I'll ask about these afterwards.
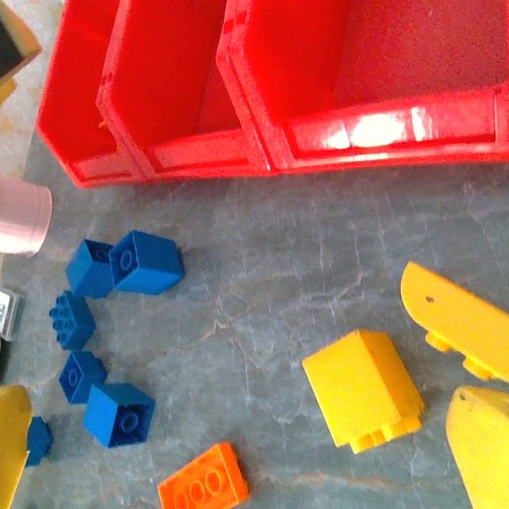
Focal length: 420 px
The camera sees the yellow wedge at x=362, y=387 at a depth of 169 mm.
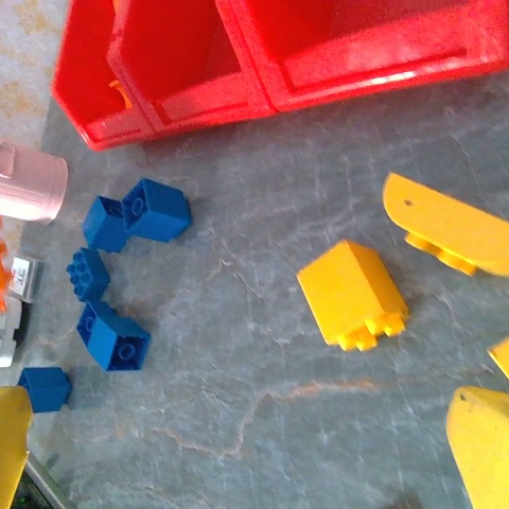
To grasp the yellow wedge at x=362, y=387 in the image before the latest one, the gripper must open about 43 mm.
